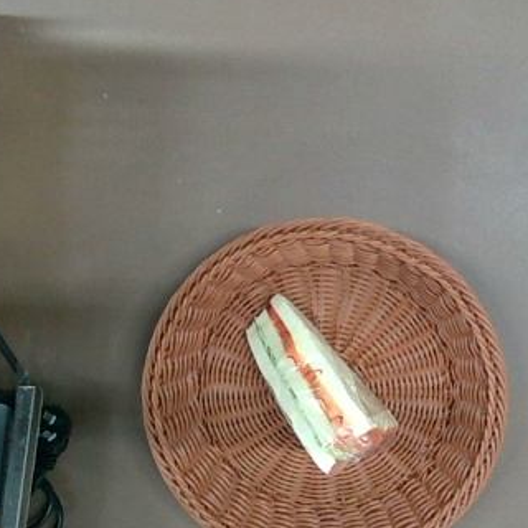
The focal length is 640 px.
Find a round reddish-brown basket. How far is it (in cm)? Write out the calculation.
Pixel: (438, 477)
Edge pixels: (142, 396), (509, 396)
Span in pixels = 509 − 142 = 367 px
Physical span ≈ 29.3 cm
Depth = focal length × physical span / span in pixels = 640 × 29.3 / 367 = 51.1 cm
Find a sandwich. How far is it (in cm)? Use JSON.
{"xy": [320, 386], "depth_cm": 46.5}
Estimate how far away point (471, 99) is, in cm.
53.4
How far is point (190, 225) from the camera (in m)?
0.55
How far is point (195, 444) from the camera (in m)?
0.55
